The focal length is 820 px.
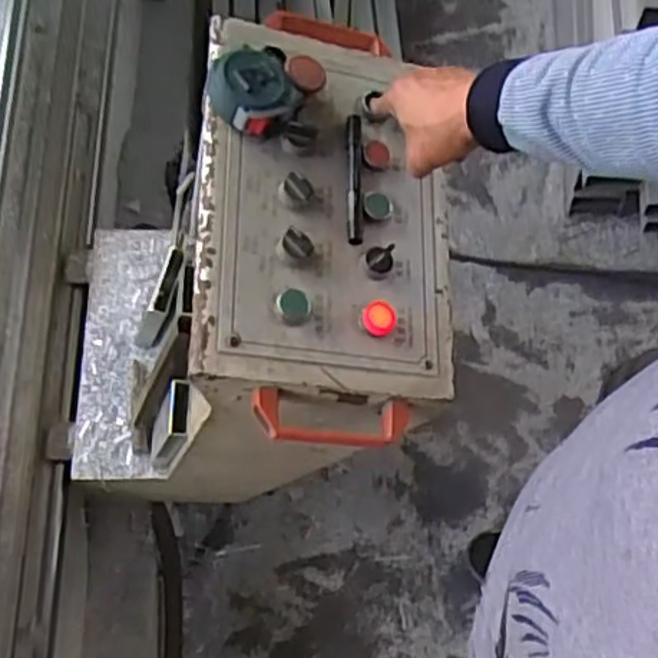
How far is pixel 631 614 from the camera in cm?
29.0

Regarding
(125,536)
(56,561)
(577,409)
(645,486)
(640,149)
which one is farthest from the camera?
(577,409)

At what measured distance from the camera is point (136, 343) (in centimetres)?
111.1

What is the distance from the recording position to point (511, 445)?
146.0 centimetres

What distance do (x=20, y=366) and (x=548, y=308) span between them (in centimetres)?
95.1

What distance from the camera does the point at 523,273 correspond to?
1.61 meters

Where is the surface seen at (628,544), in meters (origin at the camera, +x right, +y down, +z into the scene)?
(0.116, 0.083, 0.303)

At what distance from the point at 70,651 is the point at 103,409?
37.4 centimetres

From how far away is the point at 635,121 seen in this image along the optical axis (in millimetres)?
533

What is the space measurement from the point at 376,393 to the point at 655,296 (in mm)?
1042

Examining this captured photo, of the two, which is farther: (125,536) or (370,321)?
(125,536)

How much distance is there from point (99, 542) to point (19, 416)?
0.28 m

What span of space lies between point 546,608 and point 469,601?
1058 millimetres

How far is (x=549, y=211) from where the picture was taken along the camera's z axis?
5.447 feet

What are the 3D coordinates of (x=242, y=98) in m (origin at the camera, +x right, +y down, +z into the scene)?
(-0.074, -0.200, 0.750)

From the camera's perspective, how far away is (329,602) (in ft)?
4.49

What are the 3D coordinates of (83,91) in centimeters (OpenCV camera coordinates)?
(-39.4, -38.0, 139.9)

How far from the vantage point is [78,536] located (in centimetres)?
123.0

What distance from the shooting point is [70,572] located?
1.21 m

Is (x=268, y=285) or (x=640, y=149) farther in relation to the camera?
(x=268, y=285)

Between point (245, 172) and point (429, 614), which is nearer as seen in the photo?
point (245, 172)

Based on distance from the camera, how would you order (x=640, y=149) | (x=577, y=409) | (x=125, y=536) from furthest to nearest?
(x=577, y=409), (x=125, y=536), (x=640, y=149)

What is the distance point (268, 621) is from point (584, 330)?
78.8 centimetres
